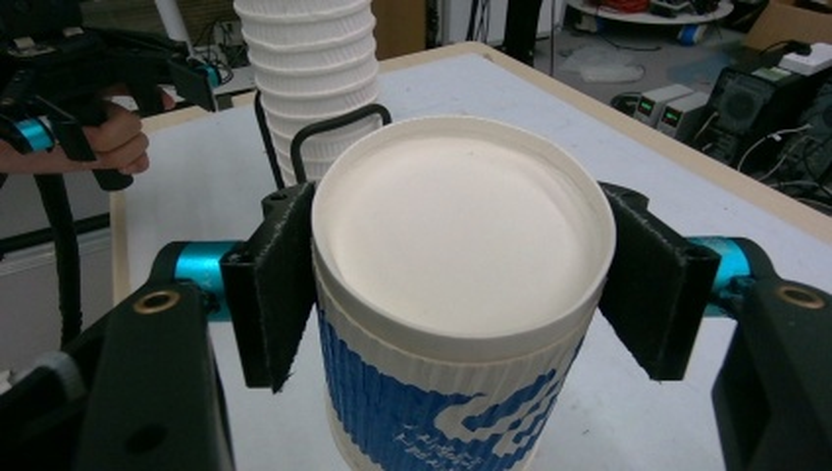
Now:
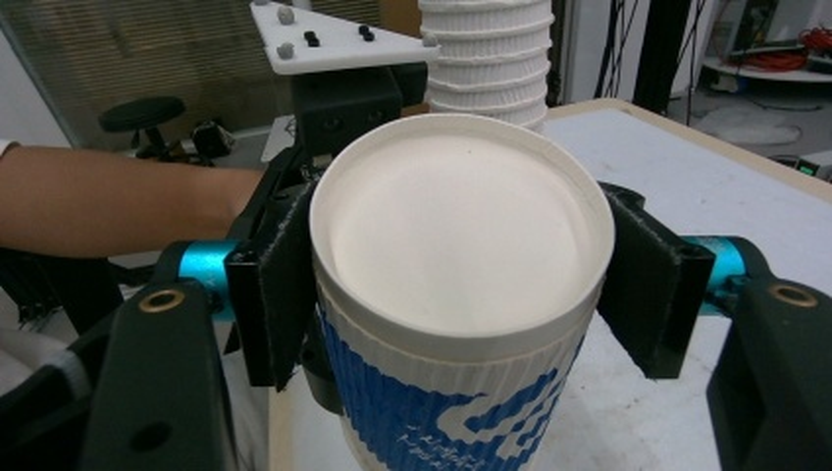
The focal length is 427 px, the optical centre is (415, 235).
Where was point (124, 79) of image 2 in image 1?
out of view
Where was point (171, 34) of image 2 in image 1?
out of view
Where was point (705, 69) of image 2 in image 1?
[569, 9]
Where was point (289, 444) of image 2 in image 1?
hidden
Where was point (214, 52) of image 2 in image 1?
out of view
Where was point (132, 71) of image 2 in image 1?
out of view
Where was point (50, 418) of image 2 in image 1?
on the gripper
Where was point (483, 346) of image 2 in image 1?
moved
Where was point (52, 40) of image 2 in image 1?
out of view
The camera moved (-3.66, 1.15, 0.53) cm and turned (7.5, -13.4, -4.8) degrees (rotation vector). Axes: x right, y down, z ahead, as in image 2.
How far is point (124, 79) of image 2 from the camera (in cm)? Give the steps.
Same point in image 1: out of view, so can't triangulate
Estimated depth ≈ 228.5 cm
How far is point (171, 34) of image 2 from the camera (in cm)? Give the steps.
Same point in image 1: out of view, so can't triangulate
Estimated depth ≈ 223.4 cm
